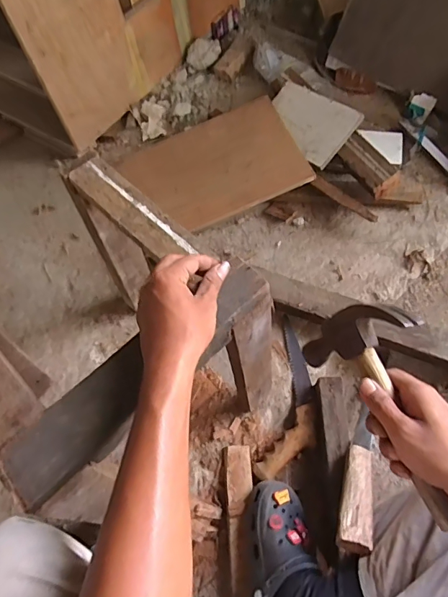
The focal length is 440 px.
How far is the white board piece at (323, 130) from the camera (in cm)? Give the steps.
Opposite edges: (277, 94), (344, 144)
Physical size: about 19.6 cm
Size in pixels = sqrt((344 - 277)^2 + (144 - 94)^2) = 84 px
Depth = focal length * physical size / size in pixels = 440 * 19.6 / 84 = 102.7 cm
